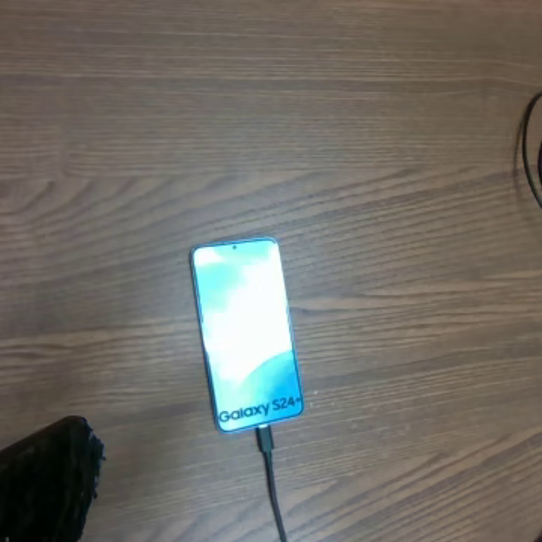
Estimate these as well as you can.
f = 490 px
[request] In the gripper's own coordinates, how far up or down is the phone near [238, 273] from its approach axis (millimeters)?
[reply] down by 115 millimeters
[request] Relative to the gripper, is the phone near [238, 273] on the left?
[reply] yep
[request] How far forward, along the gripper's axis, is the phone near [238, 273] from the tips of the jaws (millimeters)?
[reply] 309 millimeters
